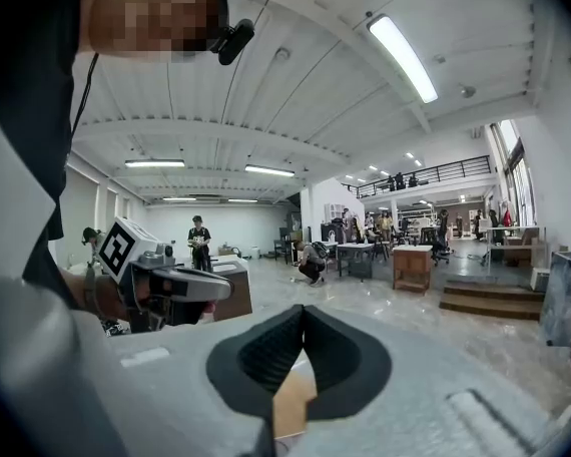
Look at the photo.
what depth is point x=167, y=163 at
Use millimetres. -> 2340
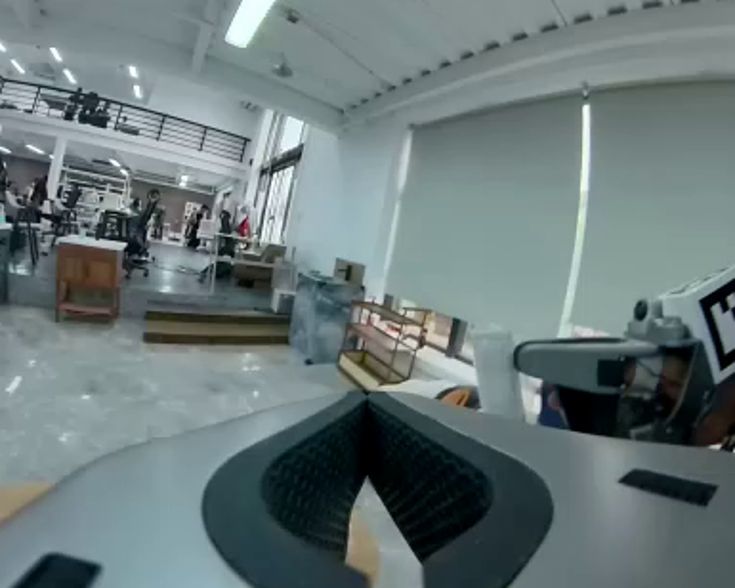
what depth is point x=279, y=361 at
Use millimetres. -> 2627
